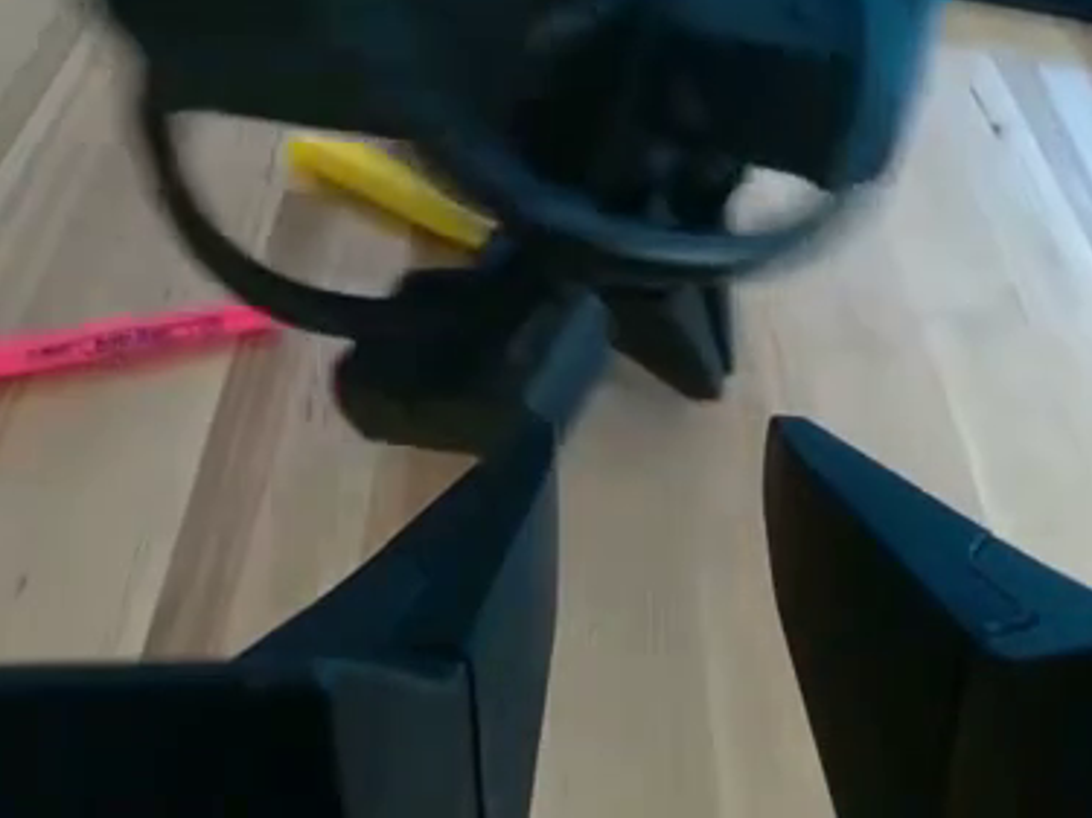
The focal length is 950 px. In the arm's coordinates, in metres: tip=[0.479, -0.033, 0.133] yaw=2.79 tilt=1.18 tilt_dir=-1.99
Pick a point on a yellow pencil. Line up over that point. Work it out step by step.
Yellow pencil: pixel (382, 187)
Where the gripper would land: below the picture
Gap right in the picture ≈ -0.056 m
Gap up in the picture ≈ 0.188 m
Picture right, in the arm's axes = (cos(yaw), sin(yaw)) = (cos(2.79), sin(2.79)) = (-0.939, 0.344)
Picture up, in the arm's axes = (-sin(yaw), cos(yaw)) = (-0.344, -0.939)
Move = gap right × picture right + gap up × picture up = -0.056 × (-0.939, 0.344) + 0.188 × (-0.344, -0.939) = (-0.012, -0.196) m
Target = tip + move = (0.479, -0.033) + (-0.012, -0.196) = (0.467, -0.229) m
Distance to move = √((-0.012)² + (-0.196)²) = 0.196 m
Lined up before the move (within 0.02 m)? 0.196 ≥ 0.02, so no
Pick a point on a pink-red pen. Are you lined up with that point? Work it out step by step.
Pink-red pen: pixel (1, 362)
Where the gripper would land: below the picture
Gap right in the picture ≈ -0.142 m
Gap up in the picture ≈ 0.099 m
Picture right, in the arm's axes = (cos(yaw), sin(yaw)) = (cos(2.79), sin(2.79)) = (-0.939, 0.344)
Picture up, in the arm's axes = (-sin(yaw), cos(yaw)) = (-0.344, -0.939)
Move = gap right × picture right + gap up × picture up = -0.142 × (-0.939, 0.344) + 0.099 × (-0.344, -0.939) = (0.099, -0.142) m
Target = tip + move = (0.479, -0.033) + (0.099, -0.142) = (0.578, -0.175) m
Distance to move = √(0.099² + (-0.142)²) = 0.173 m
Lined up (within 0.02 m)? 0.173 ≥ 0.02, so no
